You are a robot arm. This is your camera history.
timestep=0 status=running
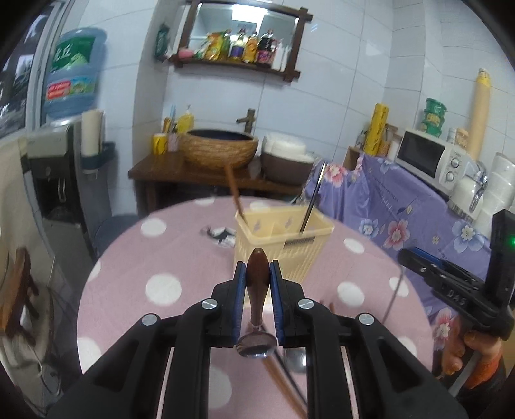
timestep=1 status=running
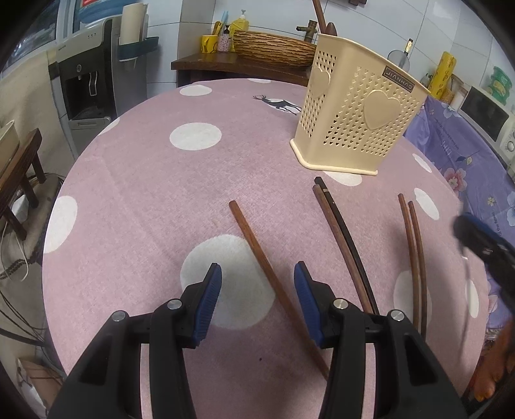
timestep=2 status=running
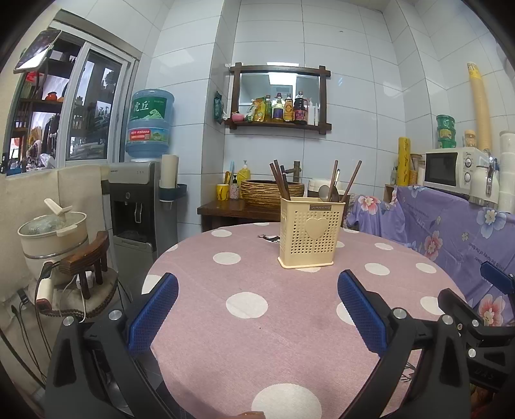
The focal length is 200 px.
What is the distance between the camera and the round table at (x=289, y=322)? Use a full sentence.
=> The round table at (x=289, y=322) appears at a camera distance of 10.3 inches.
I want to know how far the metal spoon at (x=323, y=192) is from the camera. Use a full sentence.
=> The metal spoon at (x=323, y=192) is at a depth of 18.6 inches.
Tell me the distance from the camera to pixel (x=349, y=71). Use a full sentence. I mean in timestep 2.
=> From the look of it, pixel (x=349, y=71) is 45.5 inches from the camera.
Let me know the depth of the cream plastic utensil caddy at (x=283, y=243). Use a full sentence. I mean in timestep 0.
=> The cream plastic utensil caddy at (x=283, y=243) has a depth from the camera of 10.2 inches.
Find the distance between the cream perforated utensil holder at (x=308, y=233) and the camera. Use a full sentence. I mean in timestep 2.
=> From the lens, the cream perforated utensil holder at (x=308, y=233) is about 16.7 inches away.
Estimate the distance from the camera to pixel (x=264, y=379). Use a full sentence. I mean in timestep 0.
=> Pixel (x=264, y=379) sits 8.2 inches from the camera.
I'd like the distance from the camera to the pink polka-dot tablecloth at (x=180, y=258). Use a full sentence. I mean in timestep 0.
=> Measured from the camera, the pink polka-dot tablecloth at (x=180, y=258) is 15.3 inches away.
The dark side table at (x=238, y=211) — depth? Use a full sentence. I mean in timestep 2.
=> Relative to the camera, the dark side table at (x=238, y=211) sits at a depth of 40.9 inches.
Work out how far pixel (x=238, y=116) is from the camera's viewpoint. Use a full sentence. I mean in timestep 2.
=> Pixel (x=238, y=116) sits 50.2 inches from the camera.
